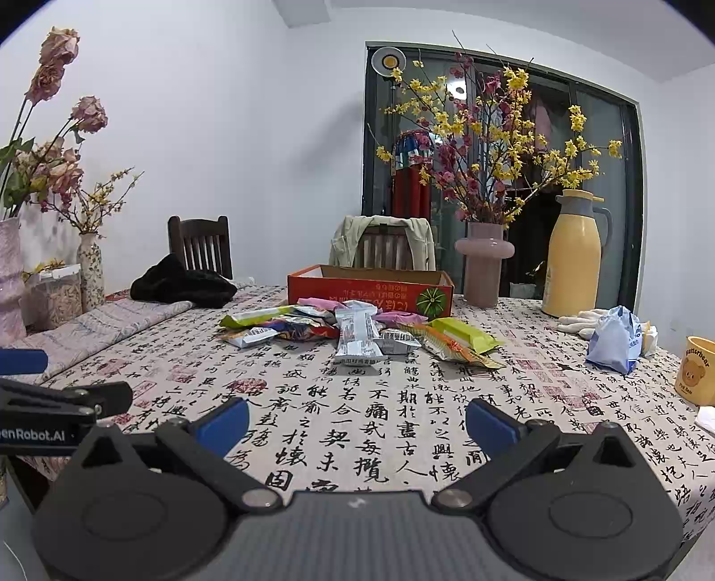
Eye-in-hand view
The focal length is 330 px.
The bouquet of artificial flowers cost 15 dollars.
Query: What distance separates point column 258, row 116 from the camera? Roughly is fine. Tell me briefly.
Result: 158 cm.
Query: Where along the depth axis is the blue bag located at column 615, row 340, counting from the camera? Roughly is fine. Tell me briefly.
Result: Maybe 38 cm.
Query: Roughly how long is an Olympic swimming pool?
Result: 50 metres
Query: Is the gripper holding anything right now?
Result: No, its jaws are open and there is nothing between them.
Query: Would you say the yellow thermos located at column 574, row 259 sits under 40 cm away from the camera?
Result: no
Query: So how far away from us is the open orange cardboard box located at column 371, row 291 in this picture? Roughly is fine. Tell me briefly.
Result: About 62 cm from the camera.
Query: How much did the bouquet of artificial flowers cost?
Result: The bouquet of artificial flowers cost 15 dollars.
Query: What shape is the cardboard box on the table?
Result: Rectangular, with low sides
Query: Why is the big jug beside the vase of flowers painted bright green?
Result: The big jug beside the vase isn't green; it's pale yellow.
